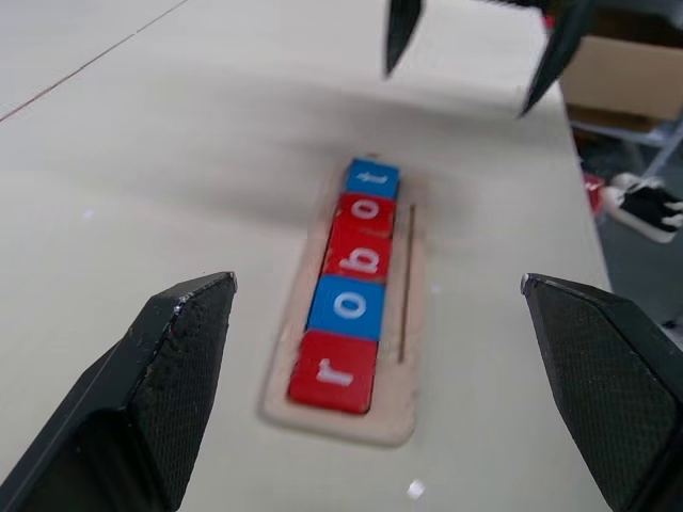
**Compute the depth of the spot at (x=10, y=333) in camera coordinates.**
Maybe 17.6 cm.

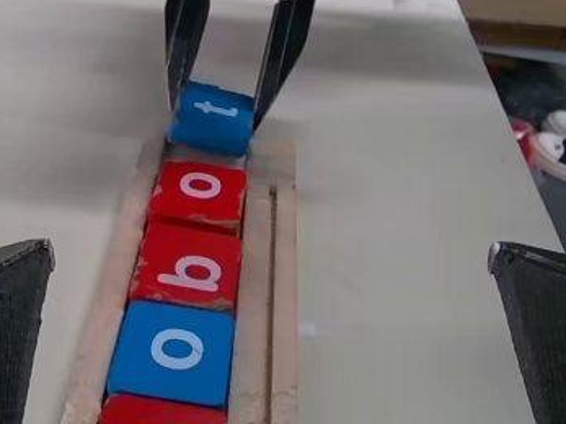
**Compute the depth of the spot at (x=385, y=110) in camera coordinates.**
Maybe 30.3 cm.

